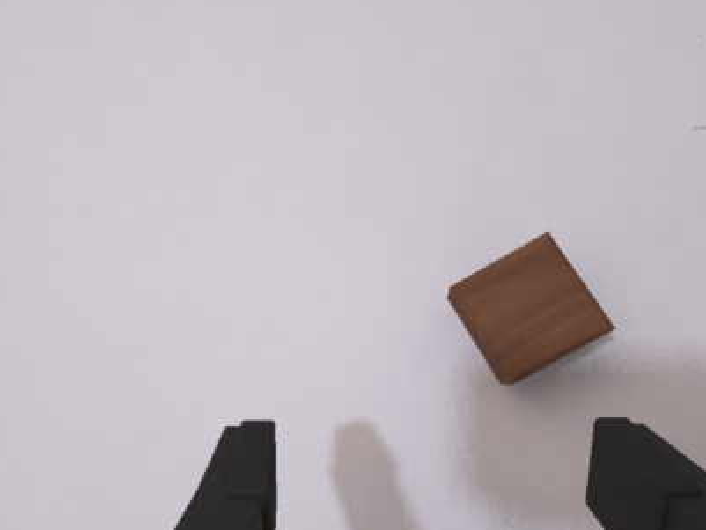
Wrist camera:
the cube at column 529, row 310 distance to camera:
145 millimeters
the spot at pixel column 275, row 2 camera depth:
198 millimeters
the spot at pixel column 546, row 328 depth from viewpoint:
144 millimeters
the spot at pixel column 321, row 342 observed depth:
176 millimeters
3D dist the spot at pixel column 275, row 2 to the cube at column 529, row 310:
128 millimeters
the spot at pixel column 46, row 425 distance from lens:
182 millimeters
Euclidean the spot at pixel column 127, row 351–the spot at pixel column 699, row 53:
186 millimeters
depth at the spot at pixel column 456, row 412:
169 millimeters
